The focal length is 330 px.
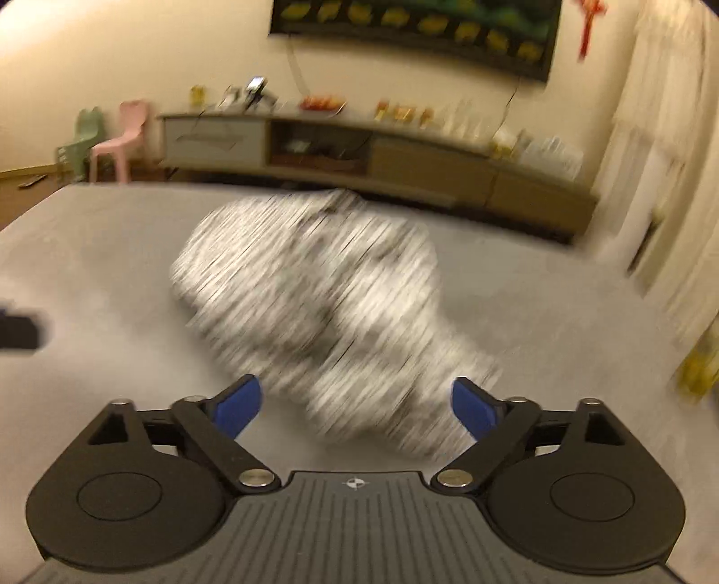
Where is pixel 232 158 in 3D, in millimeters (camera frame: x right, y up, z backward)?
(-630, 719, -1466)

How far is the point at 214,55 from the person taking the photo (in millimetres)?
1366

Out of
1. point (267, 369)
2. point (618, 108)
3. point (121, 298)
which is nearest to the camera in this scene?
point (267, 369)

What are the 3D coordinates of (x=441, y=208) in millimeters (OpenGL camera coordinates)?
(397, 468, -1572)

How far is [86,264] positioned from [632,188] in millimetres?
1977

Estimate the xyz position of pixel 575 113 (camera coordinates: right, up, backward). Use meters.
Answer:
(1.162, 1.027, -1.323)

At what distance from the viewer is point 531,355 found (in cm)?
32.4

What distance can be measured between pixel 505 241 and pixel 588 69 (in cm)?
160.1

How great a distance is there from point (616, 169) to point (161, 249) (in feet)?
6.226

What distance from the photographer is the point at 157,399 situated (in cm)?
20.6

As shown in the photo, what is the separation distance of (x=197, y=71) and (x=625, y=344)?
219.0 centimetres

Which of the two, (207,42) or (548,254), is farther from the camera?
(207,42)

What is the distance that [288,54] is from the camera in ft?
4.508

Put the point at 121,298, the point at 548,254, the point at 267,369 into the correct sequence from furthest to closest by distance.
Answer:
the point at 548,254 → the point at 121,298 → the point at 267,369

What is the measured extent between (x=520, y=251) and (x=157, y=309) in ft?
1.727

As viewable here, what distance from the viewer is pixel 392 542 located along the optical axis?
0.145 ft

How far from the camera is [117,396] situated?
19.8 centimetres

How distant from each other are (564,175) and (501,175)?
49.0cm

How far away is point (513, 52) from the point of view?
1157 mm

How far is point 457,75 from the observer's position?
1361 millimetres

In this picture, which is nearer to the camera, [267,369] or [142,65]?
[267,369]

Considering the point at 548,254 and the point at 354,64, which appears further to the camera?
the point at 354,64

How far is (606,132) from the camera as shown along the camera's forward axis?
132.3cm
